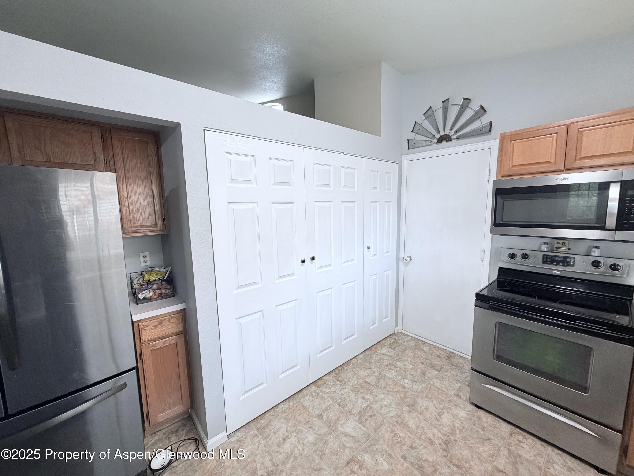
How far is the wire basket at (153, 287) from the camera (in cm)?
201.4
